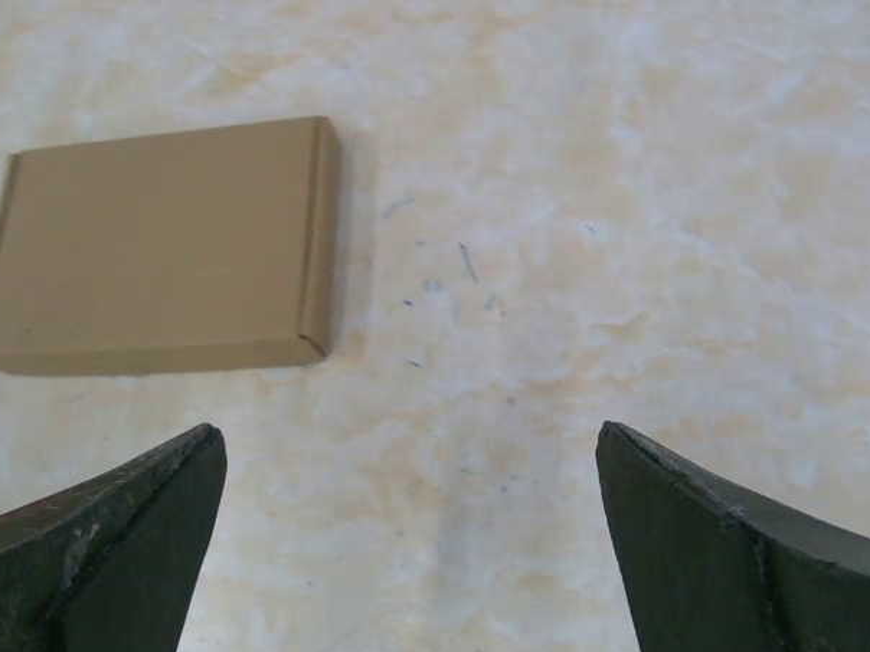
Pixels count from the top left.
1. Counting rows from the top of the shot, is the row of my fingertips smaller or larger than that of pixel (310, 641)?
smaller
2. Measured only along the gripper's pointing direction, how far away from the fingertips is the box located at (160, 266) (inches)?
6.6
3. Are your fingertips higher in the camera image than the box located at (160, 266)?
no
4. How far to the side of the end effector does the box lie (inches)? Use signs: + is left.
5.4
